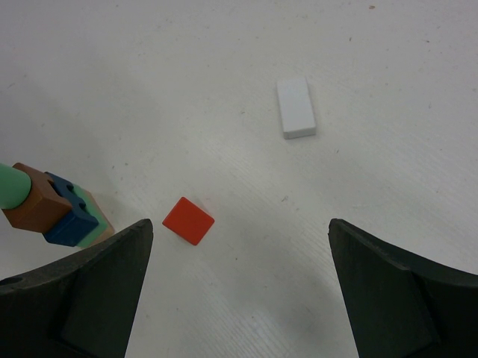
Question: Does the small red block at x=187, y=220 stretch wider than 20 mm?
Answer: yes

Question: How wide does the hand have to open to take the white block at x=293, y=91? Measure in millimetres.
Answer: 29

